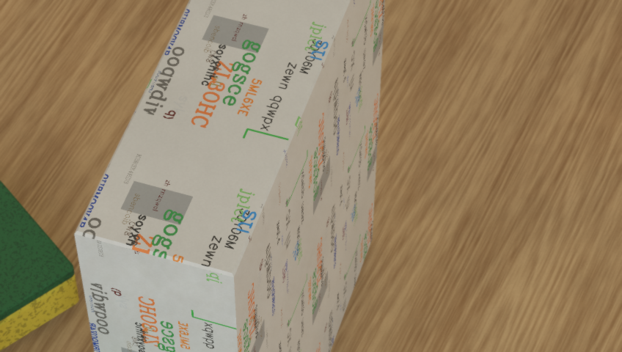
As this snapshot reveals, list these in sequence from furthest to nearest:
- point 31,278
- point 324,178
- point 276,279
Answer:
point 31,278 → point 324,178 → point 276,279

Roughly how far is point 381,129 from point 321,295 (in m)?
0.15

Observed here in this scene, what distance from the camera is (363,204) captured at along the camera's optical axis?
744 mm

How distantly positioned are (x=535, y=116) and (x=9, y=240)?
0.25 metres

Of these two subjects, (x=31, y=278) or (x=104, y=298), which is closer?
(x=104, y=298)

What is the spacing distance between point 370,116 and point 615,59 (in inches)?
7.66

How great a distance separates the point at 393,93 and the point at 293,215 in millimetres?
249

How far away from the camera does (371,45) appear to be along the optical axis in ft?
2.19

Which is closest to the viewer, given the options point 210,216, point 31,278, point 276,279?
point 210,216

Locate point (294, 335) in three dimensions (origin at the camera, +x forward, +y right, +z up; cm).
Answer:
(66.5, -0.6, -5.8)

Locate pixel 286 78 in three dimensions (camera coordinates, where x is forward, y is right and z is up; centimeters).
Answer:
(58.5, -0.8, 3.1)

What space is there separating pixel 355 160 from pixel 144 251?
16.9 centimetres

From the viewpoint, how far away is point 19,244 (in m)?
0.76

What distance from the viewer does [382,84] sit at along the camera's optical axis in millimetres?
847

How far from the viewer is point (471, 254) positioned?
0.79m

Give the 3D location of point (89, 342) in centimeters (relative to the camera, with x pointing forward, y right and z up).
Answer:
(76.1, -9.3, -6.9)

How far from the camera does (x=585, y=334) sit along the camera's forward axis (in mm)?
764

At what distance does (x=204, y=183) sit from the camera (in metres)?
0.56

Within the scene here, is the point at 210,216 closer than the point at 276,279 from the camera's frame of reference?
Yes

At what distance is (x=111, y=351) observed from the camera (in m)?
0.60

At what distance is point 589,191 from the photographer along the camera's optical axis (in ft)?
2.66

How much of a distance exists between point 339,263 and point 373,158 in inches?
1.85

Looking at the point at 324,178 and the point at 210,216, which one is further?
the point at 324,178
